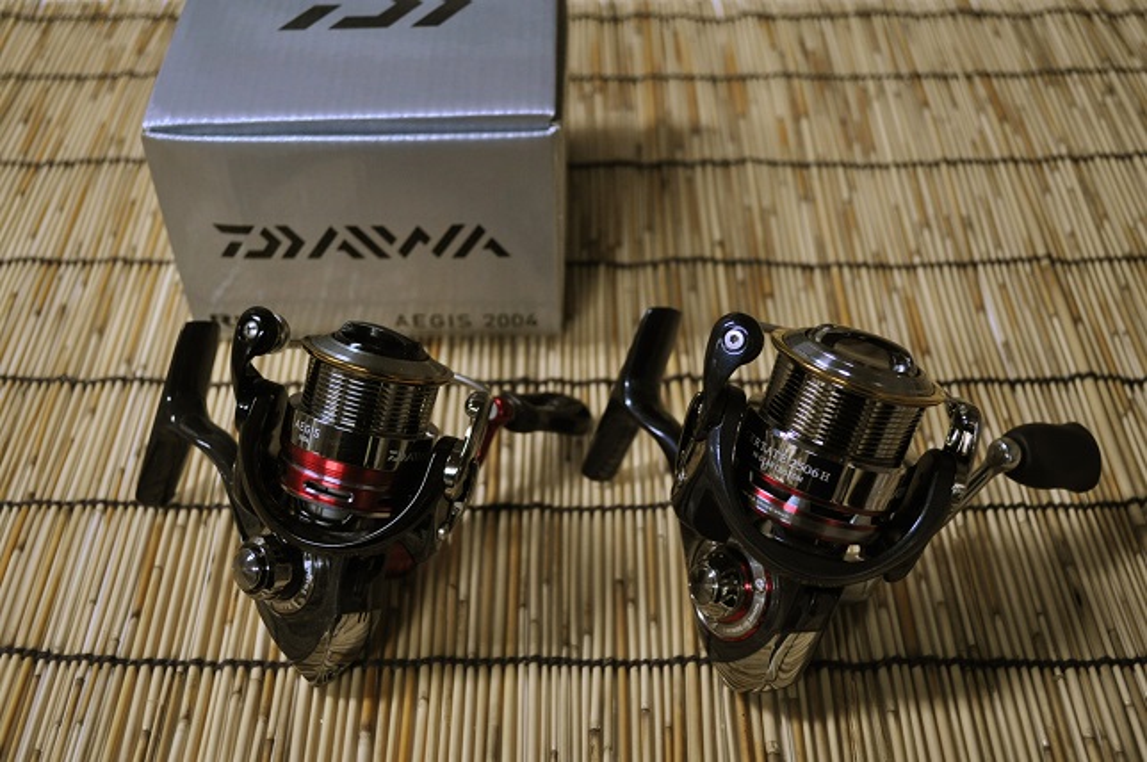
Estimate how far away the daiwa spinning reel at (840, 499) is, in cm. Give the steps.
Endpoints: (715, 667), (1088, 429)
Actual size ~ 13.1 cm
Size in the image = sqrt((1088 - 715)**2 + (667 - 429)**2) = 442 px
Focal length ~ 1370 px
Depth = focal length * actual size / size in the image = 1370 * 13.1 / 442 = 40.6 cm
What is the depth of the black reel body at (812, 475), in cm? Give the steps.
Endpoints: (722, 679), (1096, 438)
Actual size ~ 13.2 cm
Size in the image = sqrt((1096 - 722)**2 + (679 - 438)**2) = 445 px
Depth = focal length * actual size / size in the image = 1370 * 13.2 / 445 = 40.6 cm
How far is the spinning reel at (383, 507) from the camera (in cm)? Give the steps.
Endpoints: (296, 671), (574, 398)
Actual size ~ 11.7 cm
Size in the image = sqrt((574 - 296)**2 + (671 - 398)**2) = 390 px
Depth = focal length * actual size / size in the image = 1370 * 11.7 / 390 = 41.1 cm
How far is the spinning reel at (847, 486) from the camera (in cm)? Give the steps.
Endpoints: (714, 669), (1084, 428)
Actual size ~ 13.1 cm
Size in the image = sqrt((1084 - 714)**2 + (669 - 428)**2) = 442 px
Depth = focal length * actual size / size in the image = 1370 * 13.1 / 442 = 40.6 cm
